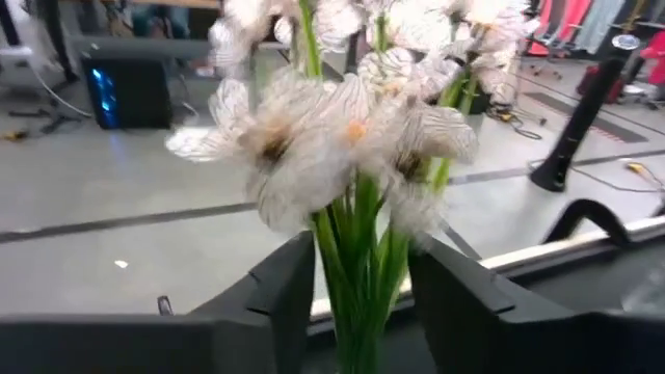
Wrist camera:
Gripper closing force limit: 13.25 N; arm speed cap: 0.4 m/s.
Q1. Compute the norm of the vector from pixel x=568, y=237 to pixel x=228, y=272. [cm]
A1. 128

Q2. I'd like to know the distance between pixel x=590, y=210 and the stems seen at x=357, y=259. [cm]
A2. 58

Q3. whats closer to the camera the stems seen at x=357, y=259 or pixel x=228, y=272
A3. stems seen at x=357, y=259

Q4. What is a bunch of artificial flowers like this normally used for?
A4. Decoration

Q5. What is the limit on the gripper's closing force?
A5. 13.25 N

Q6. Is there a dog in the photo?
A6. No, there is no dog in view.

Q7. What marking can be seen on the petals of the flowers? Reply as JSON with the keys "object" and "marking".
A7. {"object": "flower petals", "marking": "thin dark vein-like lines"}

